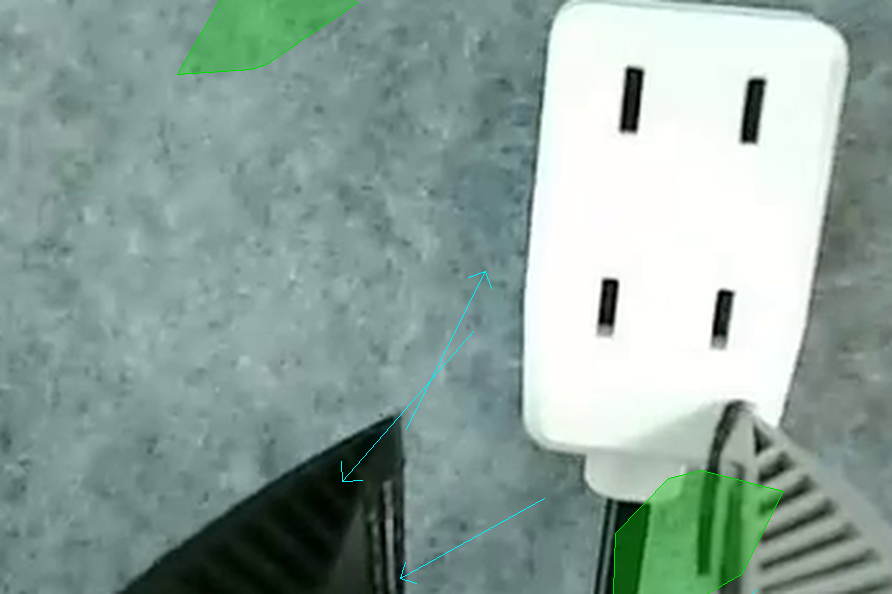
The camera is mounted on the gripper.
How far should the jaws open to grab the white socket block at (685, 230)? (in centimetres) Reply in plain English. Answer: The breadth of the white socket block at (685, 230) is about 2.9 centimetres.
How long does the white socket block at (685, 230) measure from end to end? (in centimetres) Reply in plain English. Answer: The object referred to as the white socket block at (685, 230) is roughly 4.7 centimetres long.
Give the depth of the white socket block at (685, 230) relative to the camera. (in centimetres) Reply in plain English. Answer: The range from the camera to the white socket block at (685, 230) is 11.9 centimetres.
